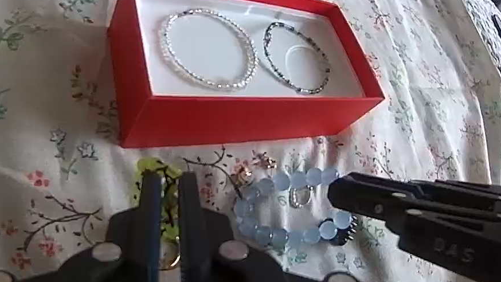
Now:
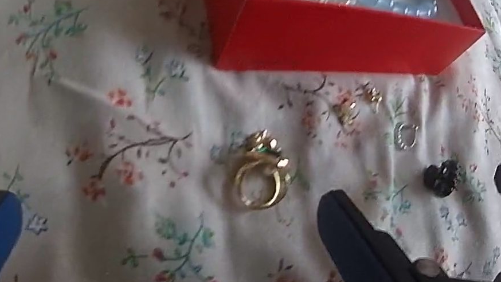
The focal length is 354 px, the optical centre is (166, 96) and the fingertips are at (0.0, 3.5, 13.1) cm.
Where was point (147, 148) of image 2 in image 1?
[63, 224]
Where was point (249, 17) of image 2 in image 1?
[151, 112]
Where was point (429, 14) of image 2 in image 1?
[327, 87]
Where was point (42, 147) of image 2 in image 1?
out of view
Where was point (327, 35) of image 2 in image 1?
[225, 118]
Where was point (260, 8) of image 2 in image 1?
[161, 105]
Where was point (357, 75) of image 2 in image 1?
[256, 145]
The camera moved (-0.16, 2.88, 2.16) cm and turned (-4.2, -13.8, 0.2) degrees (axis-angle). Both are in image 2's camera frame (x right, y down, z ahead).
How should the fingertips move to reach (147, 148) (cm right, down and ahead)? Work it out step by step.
In image 1: (63, 224)
Lens distortion: too large to triangulate
Depth by eye ≈ 15.9 cm
Right of the camera = (x − centre x) × depth / focal length = (147 − 166) × 15.9 / 354 = -0.9 cm
Down from the camera = (y − centre y) × depth / focal length = (148 − 96) × 15.9 / 354 = 2.3 cm
Offset = (right, down, depth) − fingertips = (-0.9, 2.3, 15.9) − (0.0, 3.5, 13.1) = (-0.9, -1.2, 2.8) cm
Between the fingers? no
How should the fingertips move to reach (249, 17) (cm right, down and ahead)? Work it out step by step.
In image 1: (151, 112)
Lens distortion: small
Without the rotation = (151, 112) rotated by (4.2, 13.8, -0.2) degrees = (237, 86)
Parallax in y = 86 − 17 = 69 px
Pixels from centre = 86 − 96 = -10 px
Depth = (focal length × move down − pixels from centre × move ahead) / parallax = (354 × 2.88 − (-10) × 2.16) / 69 = (1019.52 − (-21.6)) / 69 = 1041.12 / 69 = 15.1 cm
Right of the camera = (x − centre x) × depth / focal length = (249 − 166) × 15.1 / 354 = 3.5 cm
Down from the camera = (y − centre y) × depth / focal length = (17 − 96) × 15.1 / 354 = -3.4 cm
Offset = (right, down, depth) − fingertips = (3.5, -3.4, 15.1) − (0.0, 3.5, 13.1) = (3.5, -6.9, 2.0) cm
Between the fingers? no
